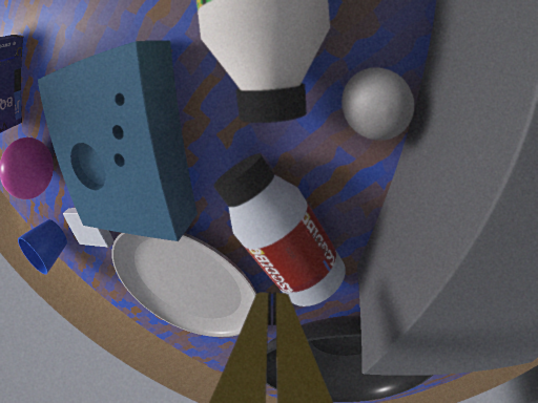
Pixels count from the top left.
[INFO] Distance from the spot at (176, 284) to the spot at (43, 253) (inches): 6
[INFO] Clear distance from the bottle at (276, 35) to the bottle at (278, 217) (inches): 1
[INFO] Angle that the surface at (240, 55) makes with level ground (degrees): 34
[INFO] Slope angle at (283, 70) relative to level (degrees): 40
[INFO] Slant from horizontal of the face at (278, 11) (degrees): 21
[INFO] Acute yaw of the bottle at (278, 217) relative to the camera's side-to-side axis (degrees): 57
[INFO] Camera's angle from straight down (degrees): 33
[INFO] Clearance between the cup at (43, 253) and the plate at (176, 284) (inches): 4
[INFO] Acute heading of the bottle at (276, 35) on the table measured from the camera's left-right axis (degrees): 85
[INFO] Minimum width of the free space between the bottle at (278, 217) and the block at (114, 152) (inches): 1
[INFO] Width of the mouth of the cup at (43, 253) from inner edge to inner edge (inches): 2
